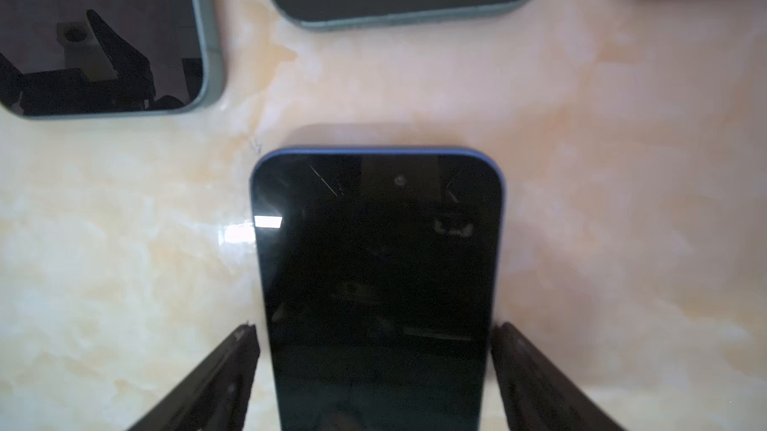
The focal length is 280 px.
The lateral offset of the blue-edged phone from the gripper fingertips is 3 millimeters to the right.
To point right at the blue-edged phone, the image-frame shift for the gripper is up.
